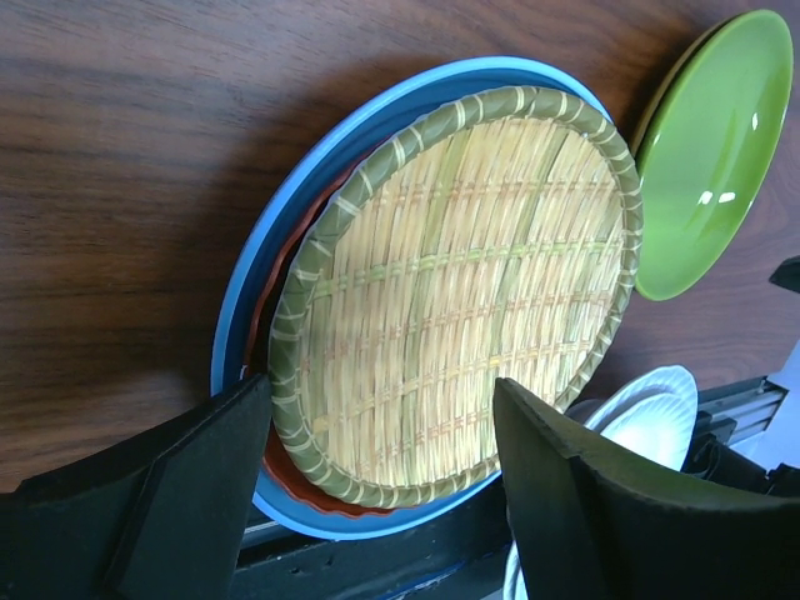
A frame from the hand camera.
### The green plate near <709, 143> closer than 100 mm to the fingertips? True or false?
false

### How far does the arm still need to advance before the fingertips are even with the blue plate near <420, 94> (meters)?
0.052 m forward.

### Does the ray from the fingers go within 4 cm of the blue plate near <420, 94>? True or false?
false

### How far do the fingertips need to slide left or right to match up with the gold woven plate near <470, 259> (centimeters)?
I'd say 3.2 cm right.

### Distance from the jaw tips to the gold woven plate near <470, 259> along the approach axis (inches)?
Approximately 2.2 in.

